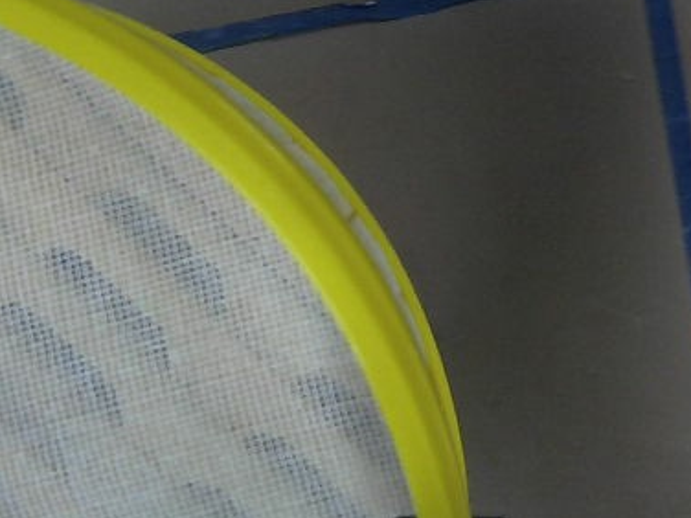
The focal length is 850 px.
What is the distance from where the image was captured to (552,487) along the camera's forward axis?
0.327 meters

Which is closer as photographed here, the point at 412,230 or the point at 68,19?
the point at 68,19

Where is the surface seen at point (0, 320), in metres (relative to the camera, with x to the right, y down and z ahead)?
(-0.067, 0.012, 0.171)

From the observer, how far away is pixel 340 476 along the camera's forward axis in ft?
0.551

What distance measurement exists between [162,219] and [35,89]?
0.032 m

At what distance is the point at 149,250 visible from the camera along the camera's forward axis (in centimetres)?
16.4

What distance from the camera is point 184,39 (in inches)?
12.66

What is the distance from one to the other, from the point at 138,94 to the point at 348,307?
0.040 meters

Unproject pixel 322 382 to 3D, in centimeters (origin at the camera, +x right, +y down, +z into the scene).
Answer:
(-0.4, 2.4, 16.4)

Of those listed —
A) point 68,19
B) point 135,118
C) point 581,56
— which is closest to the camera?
point 68,19

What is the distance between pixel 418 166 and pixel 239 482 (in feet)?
0.581

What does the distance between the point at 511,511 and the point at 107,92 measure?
24.0 cm

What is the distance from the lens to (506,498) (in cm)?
32.7

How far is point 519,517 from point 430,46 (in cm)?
18.3

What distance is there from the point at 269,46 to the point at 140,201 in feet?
0.575

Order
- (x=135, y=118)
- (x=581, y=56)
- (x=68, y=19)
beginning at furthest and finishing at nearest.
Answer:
1. (x=581, y=56)
2. (x=135, y=118)
3. (x=68, y=19)

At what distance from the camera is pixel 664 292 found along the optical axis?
322 mm

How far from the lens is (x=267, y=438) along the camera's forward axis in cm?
16.9

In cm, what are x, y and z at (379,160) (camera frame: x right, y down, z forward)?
(1.3, -3.7, 32.2)

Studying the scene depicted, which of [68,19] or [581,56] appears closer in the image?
[68,19]

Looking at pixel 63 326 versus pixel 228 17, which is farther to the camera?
pixel 228 17

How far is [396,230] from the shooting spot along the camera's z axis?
323mm

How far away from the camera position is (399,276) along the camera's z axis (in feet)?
0.483
